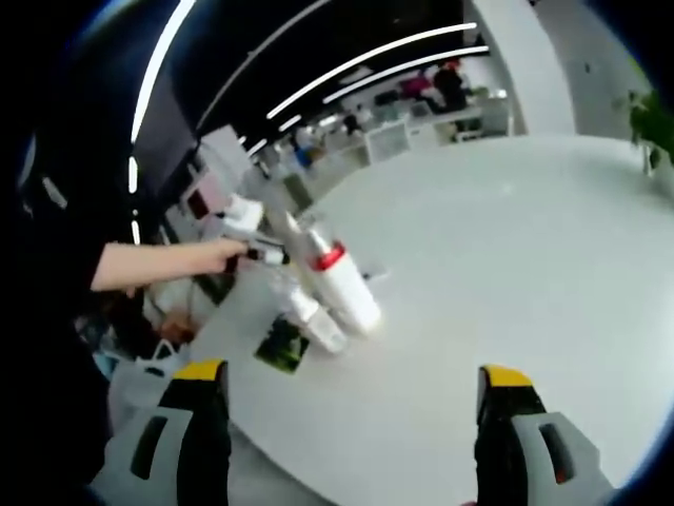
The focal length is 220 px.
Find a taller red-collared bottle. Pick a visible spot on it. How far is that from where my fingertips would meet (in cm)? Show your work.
Where the fingertips would meet: at (369, 355), depth ~ 12.8 cm
Taller red-collared bottle: at (342, 285), depth ~ 23.9 cm
Forward = object depth - fingertip depth = 23.9 - 12.8 = 11.1 cm
Right of the fingertips ~ -1.9 cm
Down from the fingertips ~ -3.3 cm
Total distance = sqrt(forward**2 + right**2 + down**2) = sqrt(11.1**2 + (-1.9)**2 + (-3.3)**2) = 11.7 cm
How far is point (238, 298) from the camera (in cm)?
56.1
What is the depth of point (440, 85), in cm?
273.0
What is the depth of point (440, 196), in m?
0.496
